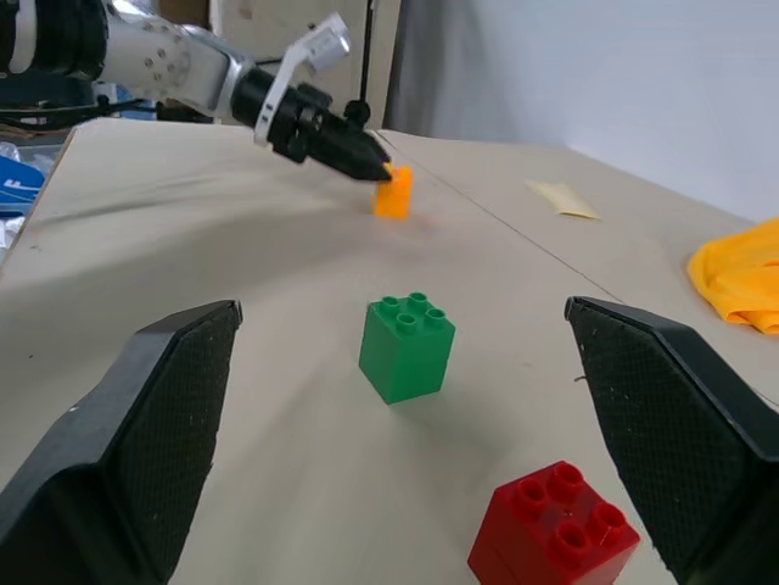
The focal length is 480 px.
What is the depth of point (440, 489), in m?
0.187
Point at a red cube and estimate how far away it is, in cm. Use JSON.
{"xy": [550, 533], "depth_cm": 13.7}
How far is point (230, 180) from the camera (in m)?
0.463
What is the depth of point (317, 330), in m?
0.270
